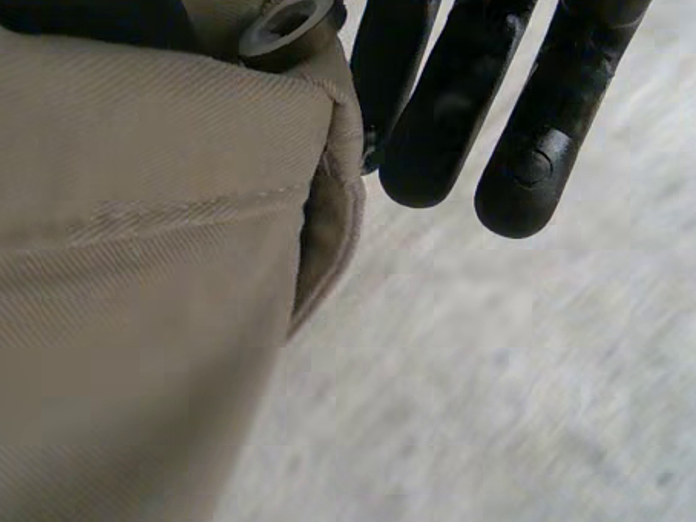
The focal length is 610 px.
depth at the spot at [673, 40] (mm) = 755
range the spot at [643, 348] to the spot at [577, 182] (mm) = 196
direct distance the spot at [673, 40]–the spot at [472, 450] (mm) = 568
